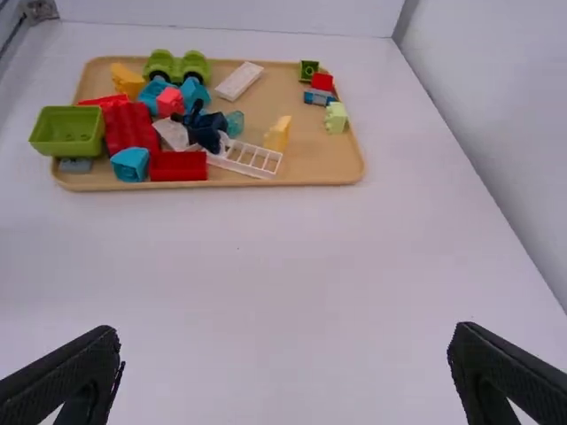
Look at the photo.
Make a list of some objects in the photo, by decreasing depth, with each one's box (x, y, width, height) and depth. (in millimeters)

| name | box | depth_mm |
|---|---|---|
| red toy block | [311, 73, 22, 20] | 534 |
| blue toy block | [304, 89, 33, 17] | 529 |
| white toy block | [215, 62, 49, 40] | 515 |
| green toy car | [144, 49, 67, 36] | 506 |
| light green toy block | [324, 102, 23, 32] | 486 |
| blue toy block | [179, 77, 32, 35] | 477 |
| wooden tray | [51, 57, 313, 134] | 469 |
| yellow toy block | [111, 63, 36, 38] | 465 |
| blue toy block | [137, 79, 40, 37] | 463 |
| red toy block | [77, 94, 52, 18] | 458 |
| blue toy block | [225, 111, 20, 27] | 452 |
| red toy block | [156, 87, 29, 31] | 452 |
| yellow toy block | [263, 116, 28, 36] | 445 |
| white toy block | [207, 131, 76, 48] | 444 |
| red toy block | [103, 102, 57, 55] | 422 |
| dark blue toy figure | [170, 98, 58, 57] | 404 |
| green toy bin | [29, 106, 76, 52] | 403 |
| red toy block | [149, 151, 58, 31] | 395 |
| blue toy block | [58, 158, 35, 16] | 394 |
| blue toy block | [111, 147, 39, 35] | 376 |

